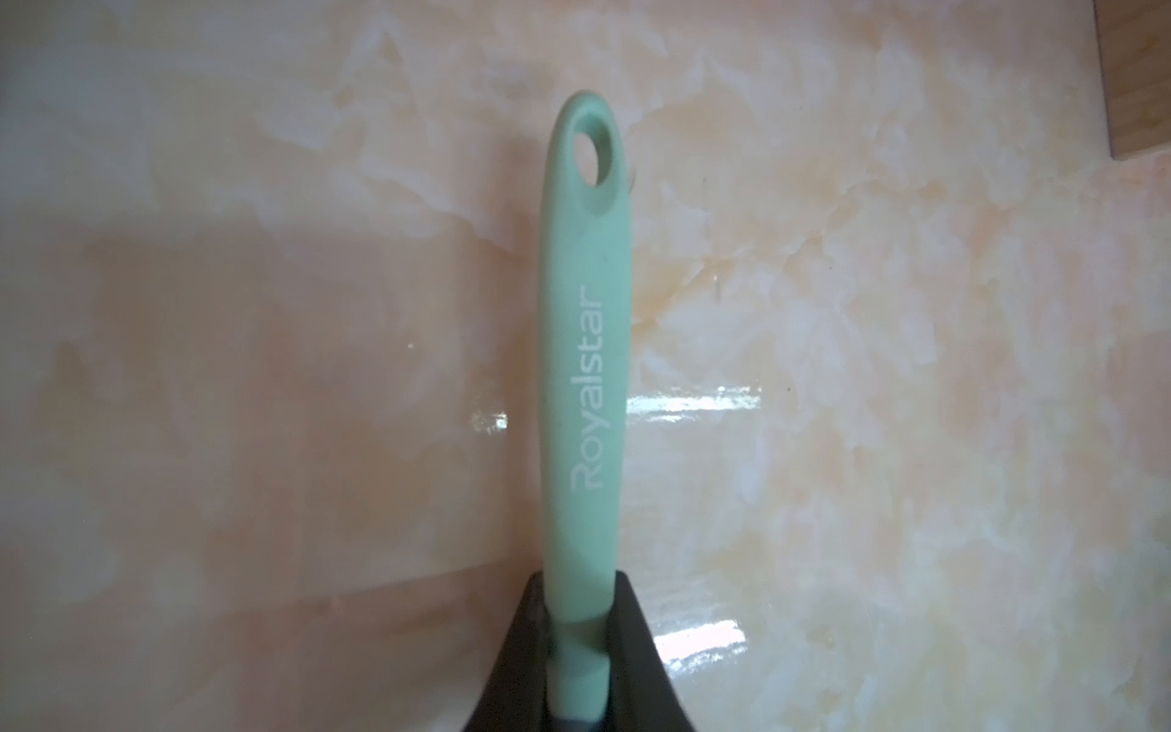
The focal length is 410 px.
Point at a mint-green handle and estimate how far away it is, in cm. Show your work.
Location: (583, 211)
Opposite edges: (540, 406), (625, 406)
Size in the image = 625 - 540 = 85 px
Actual size ≈ 1.7 cm
Depth = focal length × actual size / size in the image = 410 × 1.7 / 85 = 8.2 cm
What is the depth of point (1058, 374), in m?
0.17
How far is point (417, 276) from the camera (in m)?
0.09
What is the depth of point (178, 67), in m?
0.08
